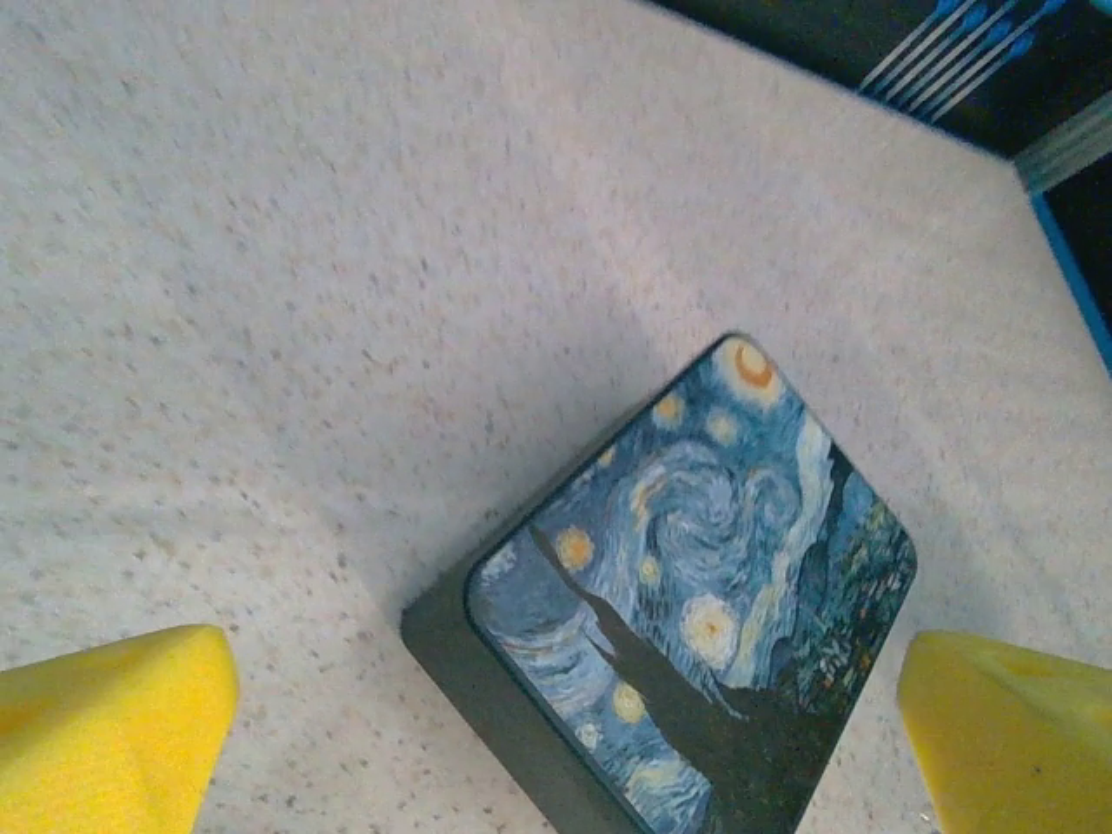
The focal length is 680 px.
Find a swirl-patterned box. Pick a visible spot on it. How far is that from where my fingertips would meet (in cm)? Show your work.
Where the fingertips would meet: pixel (565, 664), depth ≈ 9.3 cm
Swirl-patterned box: pixel (657, 647), depth ≈ 20.9 cm
Ahead = object depth - fingertip depth = 20.9 - 9.3 = 11.6 cm
Right of the fingertips ≈ 3.0 cm
Down from the fingertips ≈ 3.7 cm
Distance = √(ahead² + right² + down²) = √(11.6² + 3.0² + 3.7²) = 12.5 cm
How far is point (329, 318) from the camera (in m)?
0.282
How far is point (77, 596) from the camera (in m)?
0.207
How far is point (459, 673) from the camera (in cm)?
21.7
